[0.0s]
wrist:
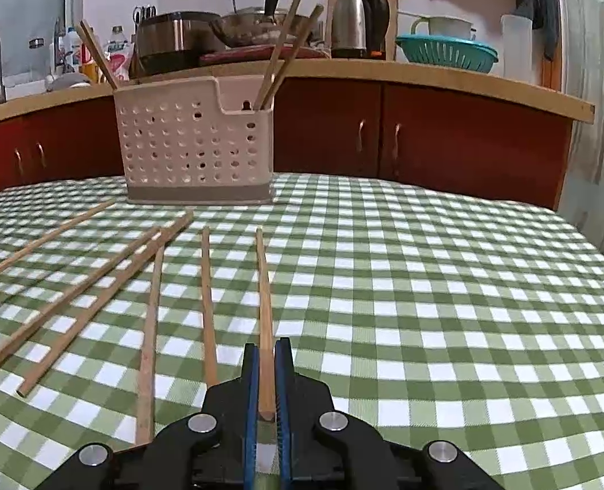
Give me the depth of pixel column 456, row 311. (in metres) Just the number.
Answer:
0.220
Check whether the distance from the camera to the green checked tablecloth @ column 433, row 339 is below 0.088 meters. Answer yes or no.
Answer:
no
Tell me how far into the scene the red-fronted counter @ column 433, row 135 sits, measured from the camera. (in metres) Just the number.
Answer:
0.604
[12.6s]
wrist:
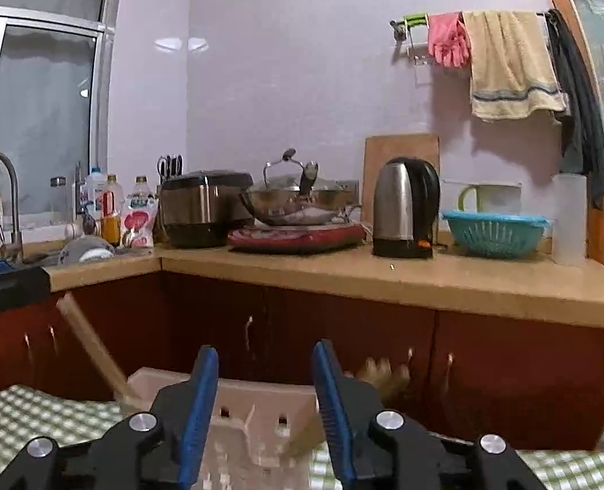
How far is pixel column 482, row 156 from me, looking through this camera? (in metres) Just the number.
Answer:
0.958
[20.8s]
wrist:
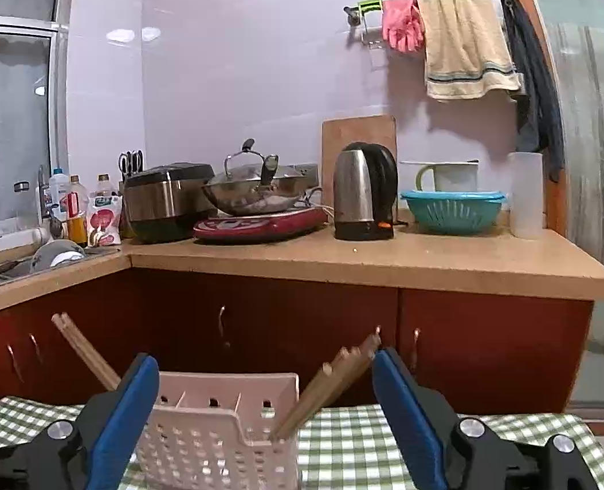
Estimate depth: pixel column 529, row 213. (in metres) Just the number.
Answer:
0.746
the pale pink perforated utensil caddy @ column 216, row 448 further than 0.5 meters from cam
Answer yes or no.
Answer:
no
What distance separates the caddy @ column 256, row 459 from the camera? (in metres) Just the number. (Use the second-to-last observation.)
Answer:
0.248
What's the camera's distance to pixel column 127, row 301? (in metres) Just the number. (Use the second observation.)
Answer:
0.826
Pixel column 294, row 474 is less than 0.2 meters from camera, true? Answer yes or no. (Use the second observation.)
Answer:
no
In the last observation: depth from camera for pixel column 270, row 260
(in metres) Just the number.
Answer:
0.691
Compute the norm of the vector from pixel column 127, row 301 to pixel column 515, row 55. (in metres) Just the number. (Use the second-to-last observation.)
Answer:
1.295
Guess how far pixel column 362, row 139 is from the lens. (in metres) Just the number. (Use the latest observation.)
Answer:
1.109
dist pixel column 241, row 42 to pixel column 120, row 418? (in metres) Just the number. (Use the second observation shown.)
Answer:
1.546
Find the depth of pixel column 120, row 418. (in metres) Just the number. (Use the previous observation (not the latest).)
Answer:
0.442
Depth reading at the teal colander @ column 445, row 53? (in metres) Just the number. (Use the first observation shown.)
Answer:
0.754
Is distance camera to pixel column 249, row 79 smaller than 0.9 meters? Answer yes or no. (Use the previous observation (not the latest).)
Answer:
no
